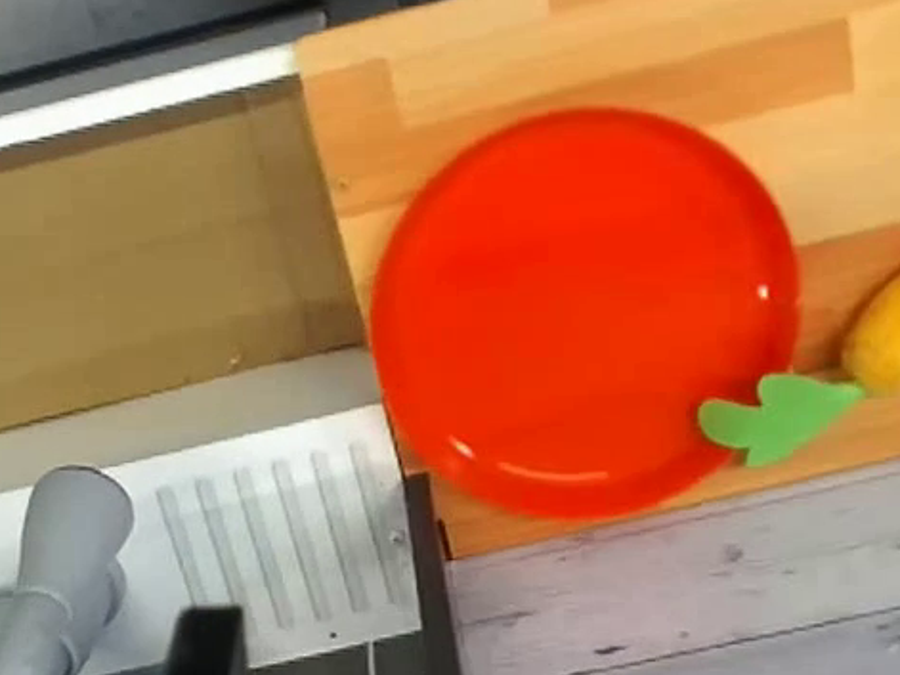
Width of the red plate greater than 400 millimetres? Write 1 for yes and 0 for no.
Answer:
0
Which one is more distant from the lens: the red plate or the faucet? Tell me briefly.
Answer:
Probably the red plate.
